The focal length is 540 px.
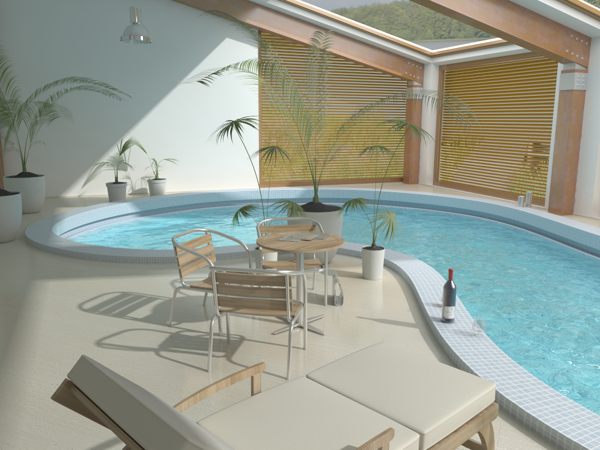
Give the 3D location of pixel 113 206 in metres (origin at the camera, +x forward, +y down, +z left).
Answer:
(10.04, -0.34, 3.44)

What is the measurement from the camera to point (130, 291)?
5.31 metres

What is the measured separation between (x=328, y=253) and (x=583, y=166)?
19.2ft

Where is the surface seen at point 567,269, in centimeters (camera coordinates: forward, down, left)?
(717, 58, -354)

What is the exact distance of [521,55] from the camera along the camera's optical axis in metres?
11.0

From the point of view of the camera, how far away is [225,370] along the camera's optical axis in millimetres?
3656

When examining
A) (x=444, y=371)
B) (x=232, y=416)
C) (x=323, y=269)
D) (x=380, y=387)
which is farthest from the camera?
(x=323, y=269)

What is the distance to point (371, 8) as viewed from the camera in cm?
1881

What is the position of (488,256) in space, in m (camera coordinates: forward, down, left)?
(7.79, 0.46, -2.71)

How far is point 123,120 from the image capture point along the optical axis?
11.7 meters

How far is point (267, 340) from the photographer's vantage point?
13.6 ft

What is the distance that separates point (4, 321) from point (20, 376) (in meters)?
1.17

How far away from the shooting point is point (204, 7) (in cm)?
1161

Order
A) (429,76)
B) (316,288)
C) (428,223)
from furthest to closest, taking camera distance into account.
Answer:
(429,76) > (428,223) > (316,288)

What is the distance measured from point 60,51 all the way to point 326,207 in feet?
25.7

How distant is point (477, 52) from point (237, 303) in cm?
1029

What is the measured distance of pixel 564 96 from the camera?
373 inches

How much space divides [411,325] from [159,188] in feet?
27.4

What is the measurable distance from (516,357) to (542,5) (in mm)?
6247

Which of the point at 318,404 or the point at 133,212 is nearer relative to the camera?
the point at 318,404

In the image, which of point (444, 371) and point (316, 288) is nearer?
point (444, 371)

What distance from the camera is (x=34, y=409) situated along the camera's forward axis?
10.4 ft
